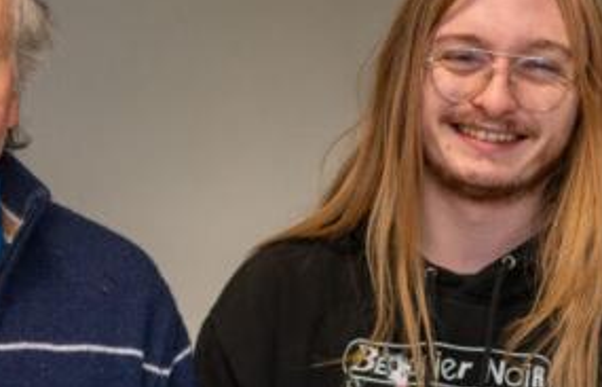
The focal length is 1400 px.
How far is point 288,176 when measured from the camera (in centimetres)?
420

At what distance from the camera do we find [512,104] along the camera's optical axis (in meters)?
1.48

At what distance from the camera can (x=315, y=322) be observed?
1.56m

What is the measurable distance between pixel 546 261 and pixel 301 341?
28cm

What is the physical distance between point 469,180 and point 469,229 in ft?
0.30

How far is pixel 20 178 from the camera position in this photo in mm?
1303

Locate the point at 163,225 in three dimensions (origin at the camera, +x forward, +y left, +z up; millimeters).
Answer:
(4032, 397, -92)

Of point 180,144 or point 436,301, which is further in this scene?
point 180,144

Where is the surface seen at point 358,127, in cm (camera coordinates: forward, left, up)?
(170, -7, 8)

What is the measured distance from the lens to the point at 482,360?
1.52 meters

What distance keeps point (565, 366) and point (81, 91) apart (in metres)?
2.64

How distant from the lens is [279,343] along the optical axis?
1549mm

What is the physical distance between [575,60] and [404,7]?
205 millimetres

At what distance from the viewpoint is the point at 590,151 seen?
5.14ft

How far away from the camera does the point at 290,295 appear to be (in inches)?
62.1

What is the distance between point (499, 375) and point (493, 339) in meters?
0.04

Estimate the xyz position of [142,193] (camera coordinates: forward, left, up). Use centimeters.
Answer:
(400, 45, 0)

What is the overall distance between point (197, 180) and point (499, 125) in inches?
104

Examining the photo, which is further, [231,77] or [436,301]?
[231,77]

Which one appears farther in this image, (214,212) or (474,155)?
(214,212)

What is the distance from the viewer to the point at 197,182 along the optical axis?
13.4 feet
